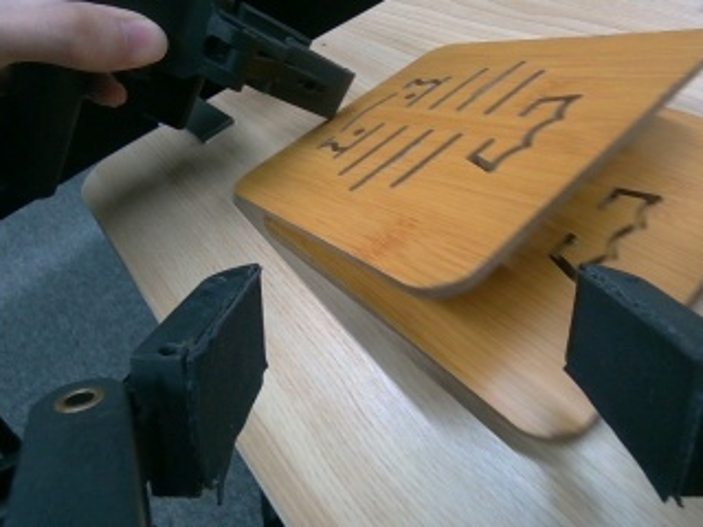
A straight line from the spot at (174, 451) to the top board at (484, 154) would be 12.0 centimetres long.
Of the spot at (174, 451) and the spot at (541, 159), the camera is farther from the spot at (541, 159).
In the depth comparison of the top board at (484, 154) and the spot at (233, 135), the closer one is the top board at (484, 154).
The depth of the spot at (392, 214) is 14.4 centimetres.
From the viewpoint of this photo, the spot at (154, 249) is 20.9 centimetres away.
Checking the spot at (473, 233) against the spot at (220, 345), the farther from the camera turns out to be the spot at (473, 233).
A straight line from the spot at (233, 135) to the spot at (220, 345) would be 19.9 centimetres long.
